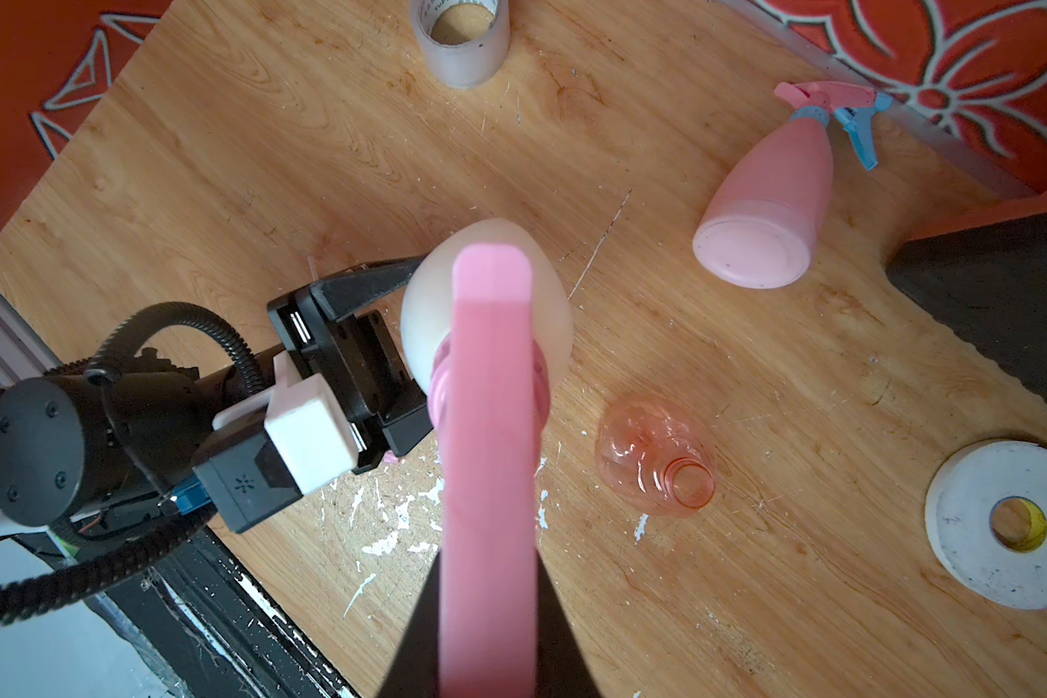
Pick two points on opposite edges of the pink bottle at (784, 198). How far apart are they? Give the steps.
True size ≈ 19.7 cm
Endpoints: (735, 284), (850, 85)
Apparent size = √((850 − 735)² + (284 − 85)²) = 230 px
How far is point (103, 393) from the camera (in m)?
0.17
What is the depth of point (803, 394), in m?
0.36
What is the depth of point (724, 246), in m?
0.33
